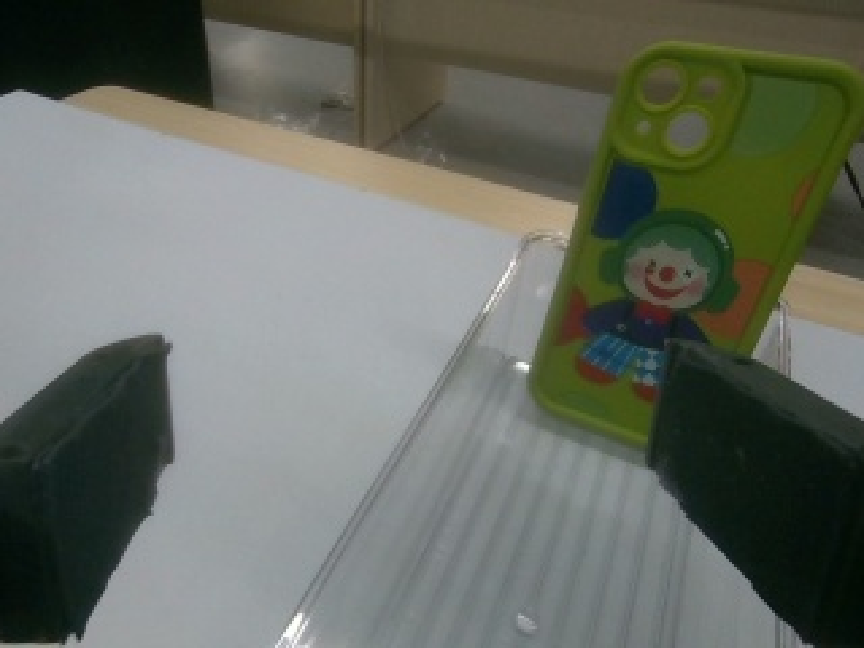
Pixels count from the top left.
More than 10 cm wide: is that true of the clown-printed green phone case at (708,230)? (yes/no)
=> no
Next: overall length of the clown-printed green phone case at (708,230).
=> 14.9 cm
